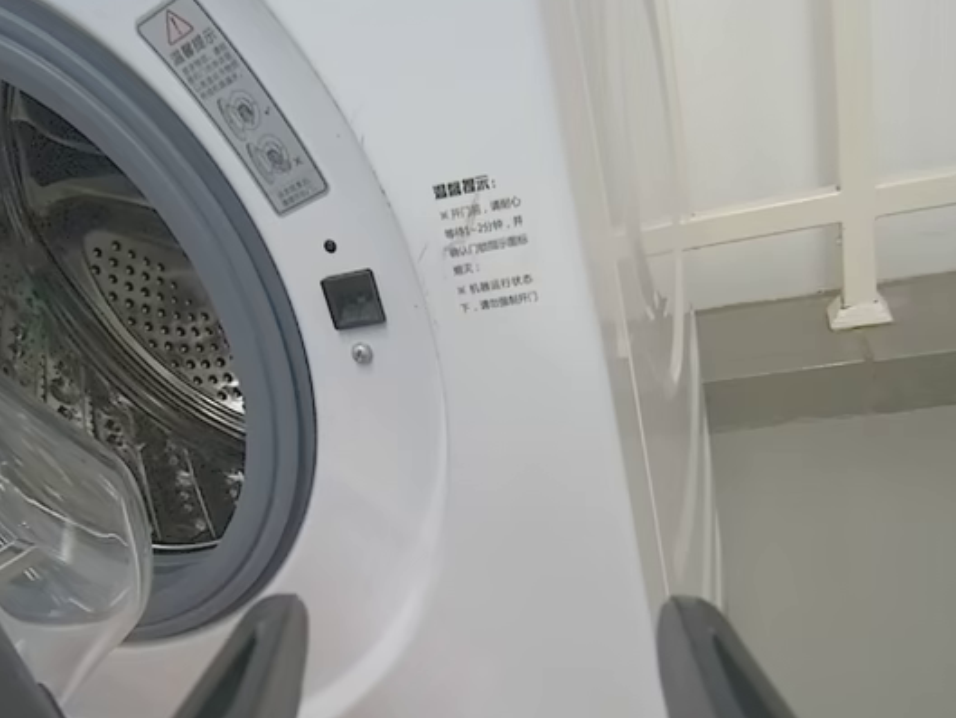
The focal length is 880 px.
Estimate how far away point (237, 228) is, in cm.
33.4
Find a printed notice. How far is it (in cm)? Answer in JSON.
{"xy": [178, 29], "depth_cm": 29.8}
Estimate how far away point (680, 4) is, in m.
0.936
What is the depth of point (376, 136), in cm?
28.4
